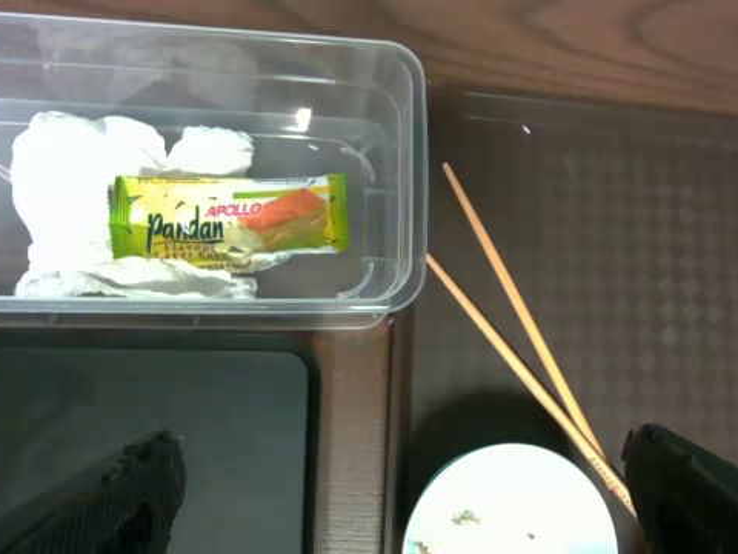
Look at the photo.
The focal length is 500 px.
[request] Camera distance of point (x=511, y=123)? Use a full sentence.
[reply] Point (x=511, y=123) lies at roughly 35.0cm from the camera.
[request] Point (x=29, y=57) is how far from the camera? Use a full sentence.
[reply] The distance from the camera to point (x=29, y=57) is 27.7cm.
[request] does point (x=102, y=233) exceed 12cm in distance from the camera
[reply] yes
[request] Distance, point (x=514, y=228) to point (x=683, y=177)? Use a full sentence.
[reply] The Euclidean distance from point (x=514, y=228) to point (x=683, y=177) measures 13.9cm.
